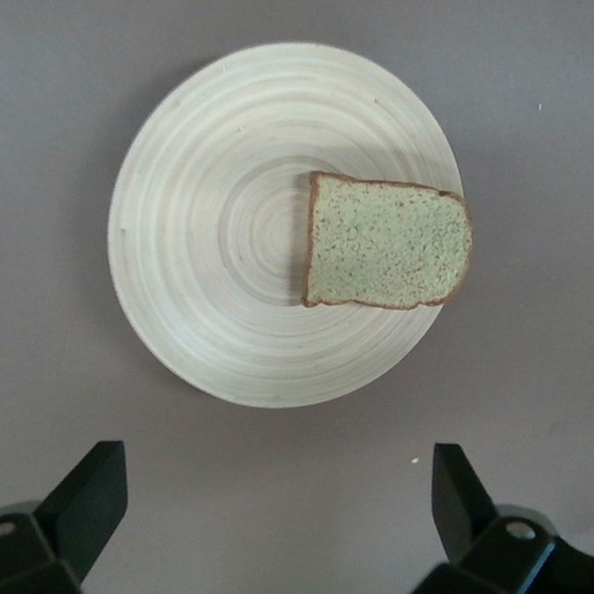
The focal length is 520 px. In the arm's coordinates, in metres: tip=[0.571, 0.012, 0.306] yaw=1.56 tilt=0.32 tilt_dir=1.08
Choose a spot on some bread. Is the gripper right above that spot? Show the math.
Bread: at (390, 243)
Spot straight below the gripper: (200, 274)
Error right in the picture ≈ 0.162 m
Error up in the picture ≈ 0.020 m
Picture right, in the arm's axes = (cos(yaw), sin(yaw)) = (cos(1.56), sin(1.56)) = (0.011, 1.000)
Picture up, in the arm's axes = (-sin(yaw), cos(yaw)) = (-1.000, 0.011)
Move = error right * picture right + error up * picture up = 0.162 * (0.011, 1.000) + 0.020 * (-1.000, 0.011) = (-0.018, 0.162) m
Goal = tip + move = (0.571, 0.012) + (-0.018, 0.162) = (0.553, 0.174) m
Distance to move = sqrt((-0.018)^2 + 0.162^2) = 0.163 m
Lined up (within 0.02 m)? 0.163 >= 0.02, so no
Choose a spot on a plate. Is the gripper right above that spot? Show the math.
Plate: at (207, 223)
Spot straight below the gripper: (200, 274)
Error right in the picture ≈ 0.009 m
Error up in the picture ≈ 0.043 m
Picture right, in the arm's axes = (cos(yaw), sin(yaw)) = (cos(1.56), sin(1.56)) = (0.011, 1.000)
Picture up, in the arm's axes = (-sin(yaw), cos(yaw)) = (-1.000, 0.011)
Move = error right * picture right + error up * picture up = 0.009 * (0.011, 1.000) + 0.043 * (-1.000, 0.011) = (-0.043, 0.009) m
Goal = tip + move = (0.571, 0.012) + (-0.043, 0.009) = (0.528, 0.021) m
Distance to move = sqrt((-0.043)^2 + 0.009^2) = 0.044 m
Lined up (within 0.02 m)? 0.044 >= 0.02, so no
